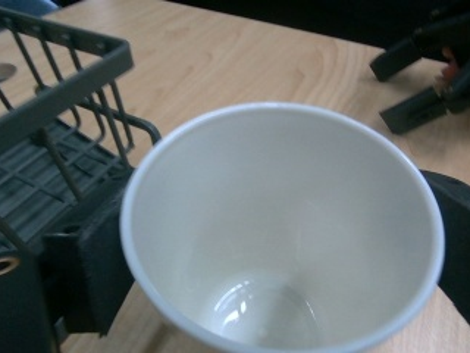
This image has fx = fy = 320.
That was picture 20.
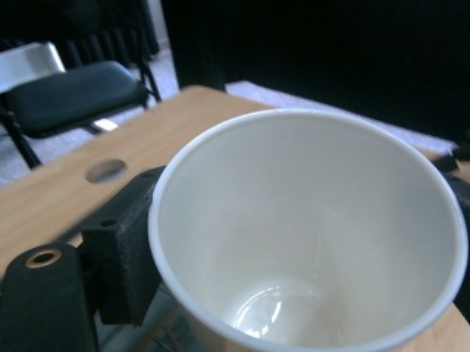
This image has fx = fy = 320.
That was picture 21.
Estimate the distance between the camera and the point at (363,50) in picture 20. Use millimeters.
343
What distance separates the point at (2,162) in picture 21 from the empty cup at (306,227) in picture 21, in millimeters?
1696
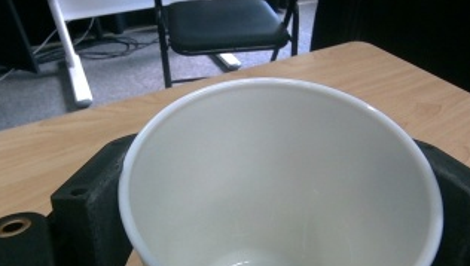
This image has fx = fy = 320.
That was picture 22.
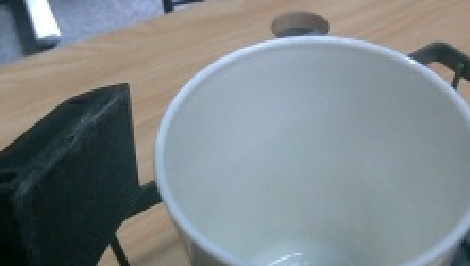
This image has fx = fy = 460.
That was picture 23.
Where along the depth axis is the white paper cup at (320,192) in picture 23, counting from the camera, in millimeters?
150
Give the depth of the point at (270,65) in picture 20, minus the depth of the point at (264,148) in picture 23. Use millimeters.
181
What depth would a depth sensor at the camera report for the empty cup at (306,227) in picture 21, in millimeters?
105
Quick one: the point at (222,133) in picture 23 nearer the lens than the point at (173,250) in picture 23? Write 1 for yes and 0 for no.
1
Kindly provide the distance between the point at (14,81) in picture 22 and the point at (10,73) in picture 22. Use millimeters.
85
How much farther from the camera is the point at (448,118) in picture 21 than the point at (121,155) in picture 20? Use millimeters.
775
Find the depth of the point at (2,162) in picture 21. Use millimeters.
1455
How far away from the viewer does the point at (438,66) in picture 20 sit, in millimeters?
314
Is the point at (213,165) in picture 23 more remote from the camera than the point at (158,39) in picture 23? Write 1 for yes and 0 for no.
0
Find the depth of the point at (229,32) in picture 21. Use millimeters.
1305
